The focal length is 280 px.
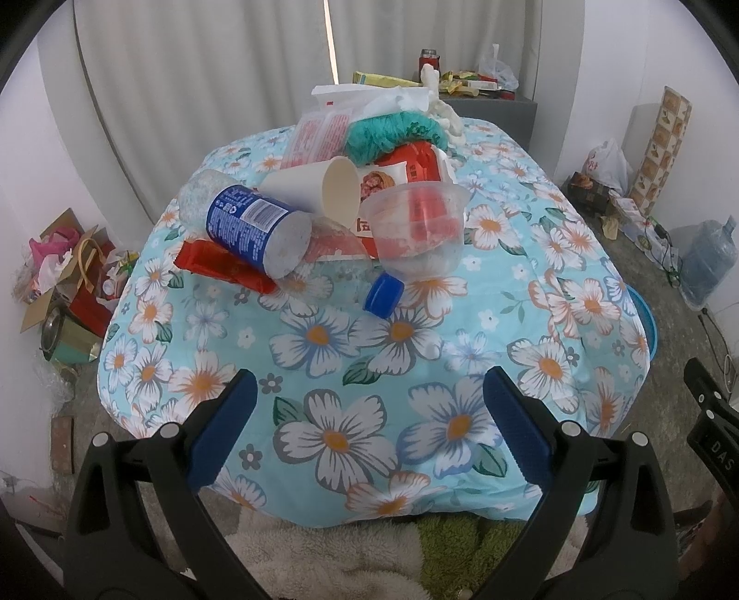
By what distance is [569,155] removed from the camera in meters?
1.019

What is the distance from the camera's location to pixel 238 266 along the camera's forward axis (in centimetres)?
23.4

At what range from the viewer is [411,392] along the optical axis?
0.175 metres

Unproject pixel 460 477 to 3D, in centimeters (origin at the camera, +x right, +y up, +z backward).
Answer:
(5.4, -11.2, -14.1)

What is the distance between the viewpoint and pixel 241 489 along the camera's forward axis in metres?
0.137

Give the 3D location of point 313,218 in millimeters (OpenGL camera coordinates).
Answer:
(-49, 64, -229)

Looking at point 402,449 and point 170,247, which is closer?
point 402,449

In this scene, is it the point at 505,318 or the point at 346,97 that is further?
the point at 346,97

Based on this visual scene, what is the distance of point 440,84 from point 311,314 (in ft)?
3.726

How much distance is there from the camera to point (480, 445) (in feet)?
0.481

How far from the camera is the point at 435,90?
0.282 metres

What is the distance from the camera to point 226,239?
8.24 inches

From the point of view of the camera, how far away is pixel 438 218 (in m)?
0.183

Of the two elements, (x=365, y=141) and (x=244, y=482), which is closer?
(x=244, y=482)

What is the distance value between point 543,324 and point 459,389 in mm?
95

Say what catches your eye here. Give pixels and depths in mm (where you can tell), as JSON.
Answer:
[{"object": "blue-labelled bottle", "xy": [251, 228], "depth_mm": 197}, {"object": "clear plastic cup", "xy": [418, 224]}, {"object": "blue bottle cap", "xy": [383, 294], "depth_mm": 193}, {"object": "teal cloth", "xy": [393, 131], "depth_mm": 270}, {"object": "white paper cup", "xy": [319, 186], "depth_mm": 216}, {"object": "floral-covered table", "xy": [369, 406], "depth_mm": 171}]

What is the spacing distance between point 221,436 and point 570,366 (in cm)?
22.9

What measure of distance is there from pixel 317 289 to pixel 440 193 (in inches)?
4.93
